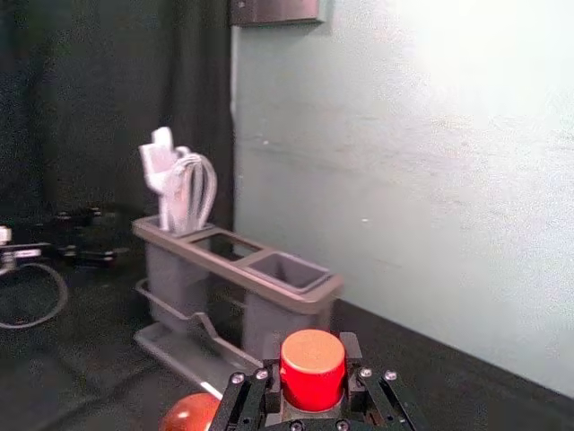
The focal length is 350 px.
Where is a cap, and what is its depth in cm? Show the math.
Position in the image: (311, 352)
Opposite edges: (281, 370), (344, 370)
Span in pixels = 344 - 281 = 63 px
True span ≈ 2.4 cm
Distance from the camera = focal length · true span / span in pixels = 350 · 2.4 / 63 = 13.3 cm
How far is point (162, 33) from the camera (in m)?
0.809
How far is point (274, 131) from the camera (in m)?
0.953
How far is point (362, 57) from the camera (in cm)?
76.0
